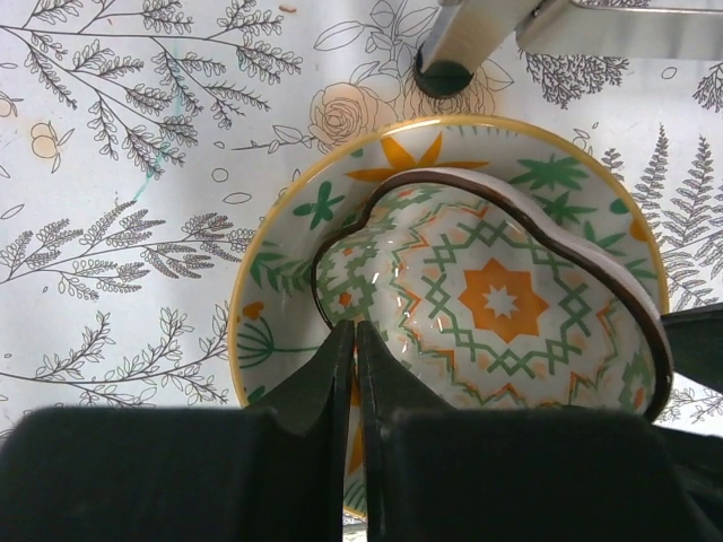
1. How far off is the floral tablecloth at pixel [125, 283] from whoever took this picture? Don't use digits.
One hundred eighty-one millimetres
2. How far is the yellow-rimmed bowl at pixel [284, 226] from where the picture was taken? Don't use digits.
One hundred eighteen millimetres
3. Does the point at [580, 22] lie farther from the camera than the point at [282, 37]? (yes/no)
No
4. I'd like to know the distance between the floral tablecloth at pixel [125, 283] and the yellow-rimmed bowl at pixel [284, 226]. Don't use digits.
One hundred one millimetres
